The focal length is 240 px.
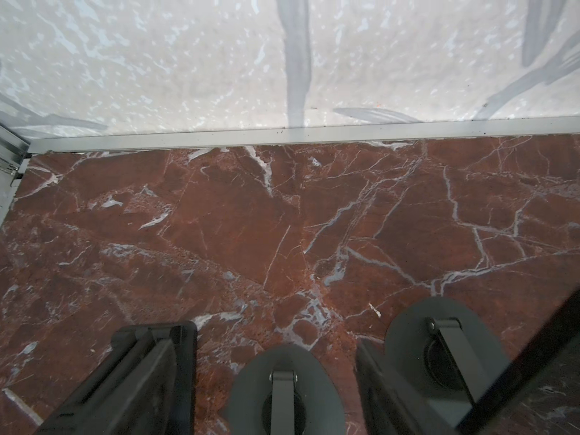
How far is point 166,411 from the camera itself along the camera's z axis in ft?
0.28

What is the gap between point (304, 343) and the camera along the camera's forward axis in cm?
20.0

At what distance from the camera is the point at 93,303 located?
0.21 m

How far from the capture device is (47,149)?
0.967 feet

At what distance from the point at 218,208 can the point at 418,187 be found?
19.7 centimetres

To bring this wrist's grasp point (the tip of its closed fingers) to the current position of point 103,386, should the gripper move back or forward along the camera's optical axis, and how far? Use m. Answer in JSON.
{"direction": "forward", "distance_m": 0.035}

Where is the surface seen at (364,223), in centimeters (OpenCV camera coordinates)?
(6.8, 0.5, 23.4)

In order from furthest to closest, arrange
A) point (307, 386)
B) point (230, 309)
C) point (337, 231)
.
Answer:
1. point (337, 231)
2. point (230, 309)
3. point (307, 386)

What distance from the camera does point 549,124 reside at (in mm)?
287

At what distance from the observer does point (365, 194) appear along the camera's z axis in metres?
0.24

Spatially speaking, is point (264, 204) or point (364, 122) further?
point (364, 122)

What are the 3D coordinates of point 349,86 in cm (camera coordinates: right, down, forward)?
(5.9, -12.5, 25.4)

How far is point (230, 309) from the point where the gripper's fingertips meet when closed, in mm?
125

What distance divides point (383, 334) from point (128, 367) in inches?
7.26

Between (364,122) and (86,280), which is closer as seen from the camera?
(86,280)

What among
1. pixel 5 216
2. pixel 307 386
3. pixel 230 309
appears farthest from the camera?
pixel 5 216

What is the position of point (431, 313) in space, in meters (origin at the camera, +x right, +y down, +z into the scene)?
(0.111, 0.070, 0.204)

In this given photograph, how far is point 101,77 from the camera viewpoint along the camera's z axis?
0.761 ft

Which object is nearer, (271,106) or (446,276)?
(446,276)

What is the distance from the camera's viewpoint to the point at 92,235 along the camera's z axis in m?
0.24

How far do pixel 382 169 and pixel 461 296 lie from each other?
0.400ft

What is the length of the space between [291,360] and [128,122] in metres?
0.31

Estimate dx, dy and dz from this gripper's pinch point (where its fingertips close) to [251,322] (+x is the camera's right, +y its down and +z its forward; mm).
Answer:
(-25, 33, 111)

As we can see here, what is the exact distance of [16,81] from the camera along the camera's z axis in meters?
0.23

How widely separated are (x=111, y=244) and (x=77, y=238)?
0.134 ft

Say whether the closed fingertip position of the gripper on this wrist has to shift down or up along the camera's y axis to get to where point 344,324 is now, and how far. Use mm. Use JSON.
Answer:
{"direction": "down", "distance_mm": 32}

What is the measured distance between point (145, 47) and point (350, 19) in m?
0.18
